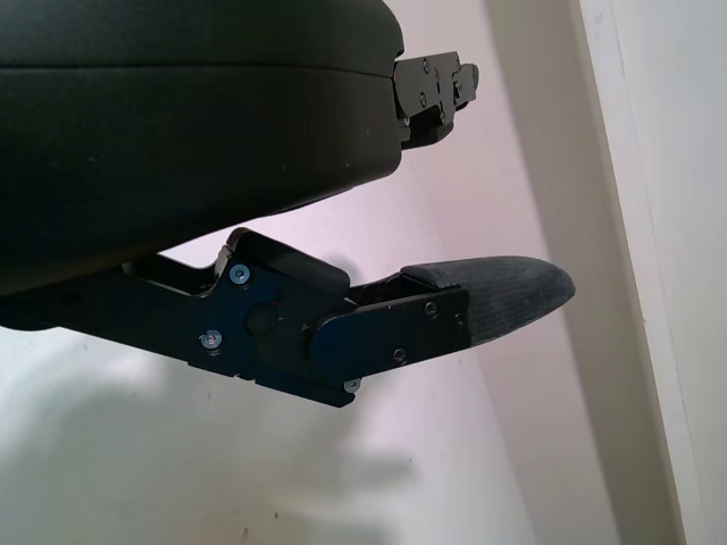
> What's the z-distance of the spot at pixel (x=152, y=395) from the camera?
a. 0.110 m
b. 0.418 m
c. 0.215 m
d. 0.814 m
c.
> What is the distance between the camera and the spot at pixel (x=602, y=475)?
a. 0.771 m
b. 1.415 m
a.
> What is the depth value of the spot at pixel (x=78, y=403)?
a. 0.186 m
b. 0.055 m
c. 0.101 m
a.
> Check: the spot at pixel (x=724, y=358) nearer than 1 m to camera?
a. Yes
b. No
a.
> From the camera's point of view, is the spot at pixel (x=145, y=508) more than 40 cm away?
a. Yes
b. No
b.
